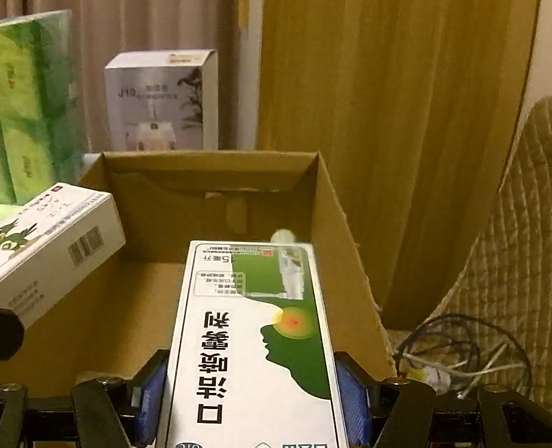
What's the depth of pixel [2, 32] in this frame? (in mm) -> ~439 millimetres
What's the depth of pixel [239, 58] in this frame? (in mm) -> ~1453 millimetres
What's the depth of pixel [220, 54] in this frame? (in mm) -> ~1425 millimetres
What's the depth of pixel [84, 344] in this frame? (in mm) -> ~344 millimetres
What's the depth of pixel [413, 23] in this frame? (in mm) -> ~670 millimetres
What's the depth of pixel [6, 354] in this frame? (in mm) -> ~132 millimetres
